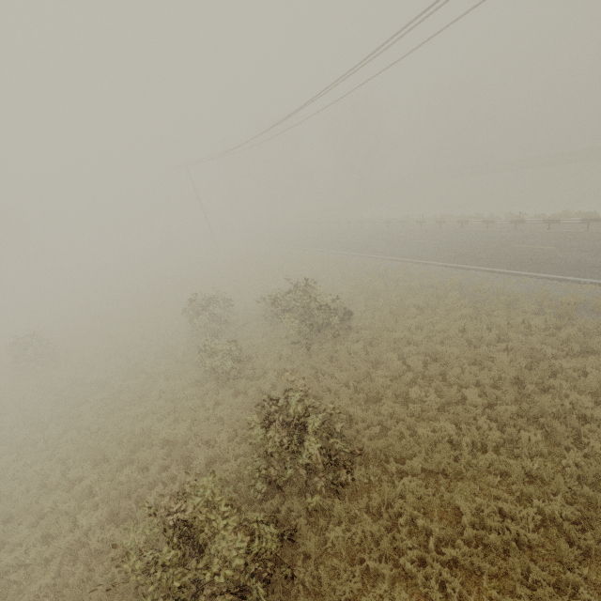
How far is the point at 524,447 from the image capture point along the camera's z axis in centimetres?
800

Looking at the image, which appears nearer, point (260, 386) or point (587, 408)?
point (587, 408)

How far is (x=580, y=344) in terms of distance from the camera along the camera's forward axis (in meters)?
10.6

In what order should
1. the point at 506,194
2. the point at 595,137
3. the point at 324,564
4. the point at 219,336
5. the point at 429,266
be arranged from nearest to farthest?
the point at 324,564 < the point at 219,336 < the point at 429,266 < the point at 506,194 < the point at 595,137

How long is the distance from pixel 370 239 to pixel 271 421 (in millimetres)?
24143

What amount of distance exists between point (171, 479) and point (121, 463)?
7.90 ft

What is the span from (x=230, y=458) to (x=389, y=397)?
5.76 meters

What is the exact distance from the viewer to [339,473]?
8.53 m

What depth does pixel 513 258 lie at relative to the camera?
58.3 ft

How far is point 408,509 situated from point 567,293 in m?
12.8

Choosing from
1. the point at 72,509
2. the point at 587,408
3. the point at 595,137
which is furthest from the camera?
the point at 595,137

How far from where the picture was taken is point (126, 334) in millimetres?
23000

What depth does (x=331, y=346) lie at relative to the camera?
13.9m

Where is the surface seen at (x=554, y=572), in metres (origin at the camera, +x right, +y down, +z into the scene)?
(5.01, 5.36, 5.93)

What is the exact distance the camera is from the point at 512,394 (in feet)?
31.0

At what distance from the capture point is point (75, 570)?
7.98m

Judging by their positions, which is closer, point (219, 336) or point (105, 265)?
point (219, 336)

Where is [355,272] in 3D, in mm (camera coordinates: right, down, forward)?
(4176, -2106, 22844)

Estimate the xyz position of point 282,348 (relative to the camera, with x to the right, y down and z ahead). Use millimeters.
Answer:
(-939, 2481, 15414)

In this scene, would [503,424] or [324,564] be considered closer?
[324,564]

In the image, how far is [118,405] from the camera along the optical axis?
14383 millimetres
